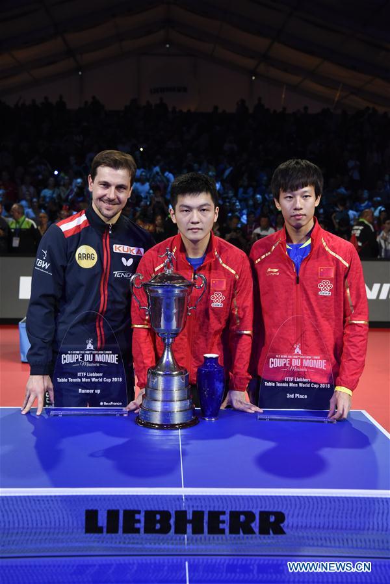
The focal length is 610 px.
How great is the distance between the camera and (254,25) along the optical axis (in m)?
15.2

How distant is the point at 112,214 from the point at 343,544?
1584mm

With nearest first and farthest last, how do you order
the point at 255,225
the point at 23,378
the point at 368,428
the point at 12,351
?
the point at 368,428 → the point at 23,378 → the point at 12,351 → the point at 255,225

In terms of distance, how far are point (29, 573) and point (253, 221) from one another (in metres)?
10.0

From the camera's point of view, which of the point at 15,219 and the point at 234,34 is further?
the point at 234,34

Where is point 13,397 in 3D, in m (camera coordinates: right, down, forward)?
(-1.51, 0.88, 5.03)

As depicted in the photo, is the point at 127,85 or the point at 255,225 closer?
the point at 255,225

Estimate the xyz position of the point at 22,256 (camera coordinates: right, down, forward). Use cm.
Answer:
(-245, -50, 861)

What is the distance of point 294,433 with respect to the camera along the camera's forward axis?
6.84 ft

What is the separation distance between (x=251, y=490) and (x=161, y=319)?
2.37 feet

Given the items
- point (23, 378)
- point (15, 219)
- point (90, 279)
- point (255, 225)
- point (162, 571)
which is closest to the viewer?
point (162, 571)

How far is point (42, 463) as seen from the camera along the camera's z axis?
5.84 feet

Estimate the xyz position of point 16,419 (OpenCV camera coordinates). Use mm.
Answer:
(-657, 471, 2229)

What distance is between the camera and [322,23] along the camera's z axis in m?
13.7

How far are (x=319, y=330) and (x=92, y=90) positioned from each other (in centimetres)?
1998

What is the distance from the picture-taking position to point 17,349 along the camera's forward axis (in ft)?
23.7

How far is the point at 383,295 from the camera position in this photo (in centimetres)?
888

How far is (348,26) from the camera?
1309 cm

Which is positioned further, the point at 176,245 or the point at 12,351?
the point at 12,351

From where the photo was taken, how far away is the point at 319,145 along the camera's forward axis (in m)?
15.7

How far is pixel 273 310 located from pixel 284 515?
108 cm

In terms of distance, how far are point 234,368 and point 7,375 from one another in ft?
13.3

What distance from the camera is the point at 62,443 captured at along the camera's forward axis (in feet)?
6.41
